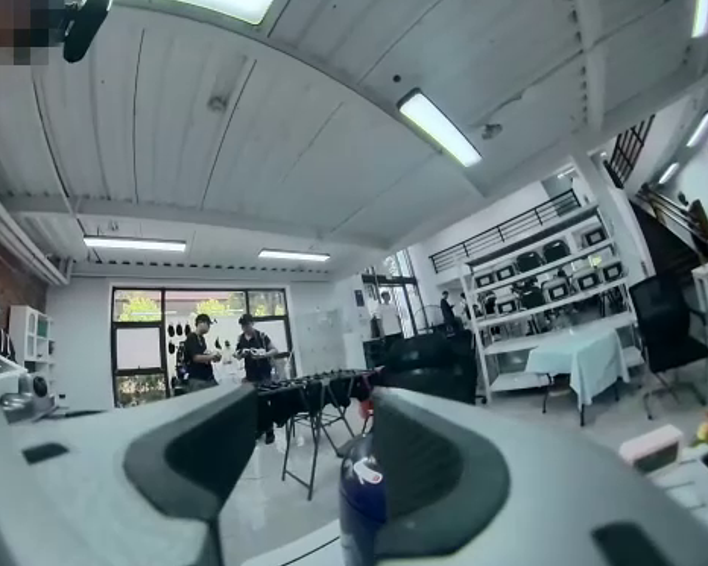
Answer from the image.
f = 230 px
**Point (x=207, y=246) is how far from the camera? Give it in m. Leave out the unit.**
2.99

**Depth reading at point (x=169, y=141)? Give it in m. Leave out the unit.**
1.29

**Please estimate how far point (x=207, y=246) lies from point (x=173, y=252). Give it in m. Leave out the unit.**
0.57

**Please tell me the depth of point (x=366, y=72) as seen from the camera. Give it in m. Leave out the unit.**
1.30

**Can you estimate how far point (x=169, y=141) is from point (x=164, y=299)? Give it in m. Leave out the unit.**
3.12

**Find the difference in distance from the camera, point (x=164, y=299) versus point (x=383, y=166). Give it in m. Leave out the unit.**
0.90

